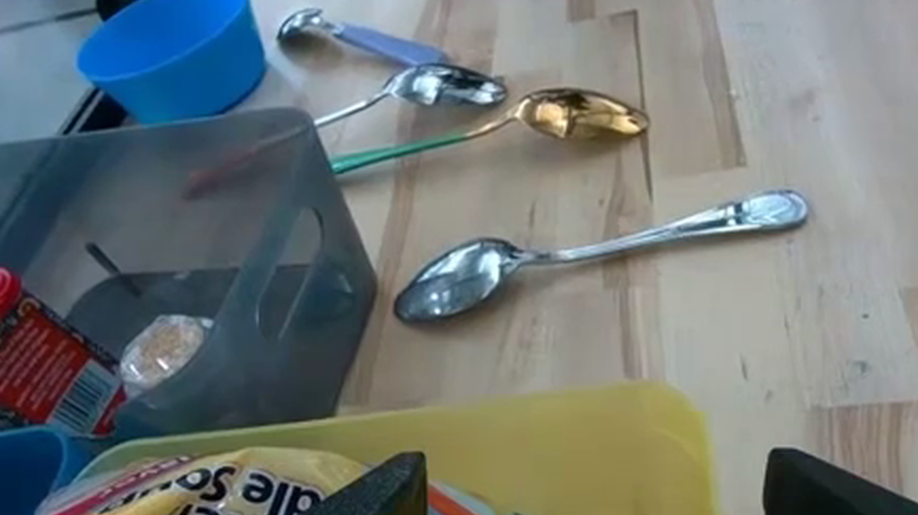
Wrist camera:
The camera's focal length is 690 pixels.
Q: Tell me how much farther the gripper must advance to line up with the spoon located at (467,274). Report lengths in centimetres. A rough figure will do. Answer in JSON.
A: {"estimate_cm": 19}
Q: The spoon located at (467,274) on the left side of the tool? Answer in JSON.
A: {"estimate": true}
